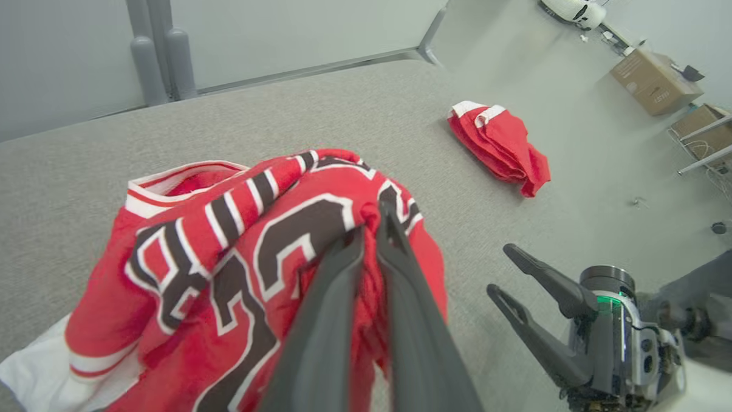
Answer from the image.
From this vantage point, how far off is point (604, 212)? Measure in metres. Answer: about 1.300 m
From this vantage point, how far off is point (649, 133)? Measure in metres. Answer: about 1.925 m
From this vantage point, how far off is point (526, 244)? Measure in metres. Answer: about 0.391 m
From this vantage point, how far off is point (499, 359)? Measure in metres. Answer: about 0.300 m
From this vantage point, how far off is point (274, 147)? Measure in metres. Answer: about 0.308 m
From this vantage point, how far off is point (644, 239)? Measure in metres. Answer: about 1.314 m
